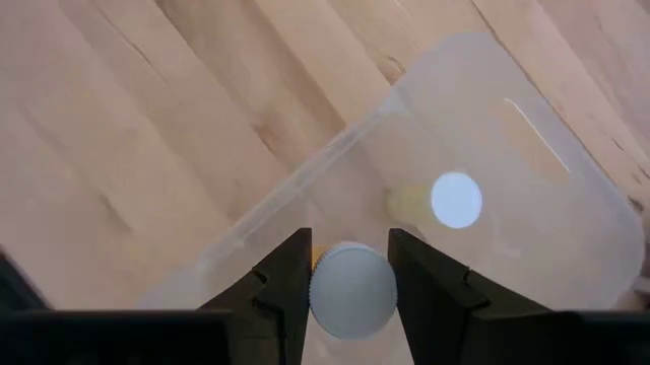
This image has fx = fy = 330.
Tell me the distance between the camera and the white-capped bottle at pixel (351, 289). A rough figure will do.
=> 0.10 m
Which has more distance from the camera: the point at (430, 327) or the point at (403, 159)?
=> The point at (403, 159)
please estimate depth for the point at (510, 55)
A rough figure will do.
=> 0.24 m
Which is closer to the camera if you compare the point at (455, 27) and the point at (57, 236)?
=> The point at (57, 236)
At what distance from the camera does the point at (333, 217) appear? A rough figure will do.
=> 0.21 m
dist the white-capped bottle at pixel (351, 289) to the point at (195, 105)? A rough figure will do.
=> 0.16 m
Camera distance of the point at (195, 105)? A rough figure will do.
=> 0.20 m
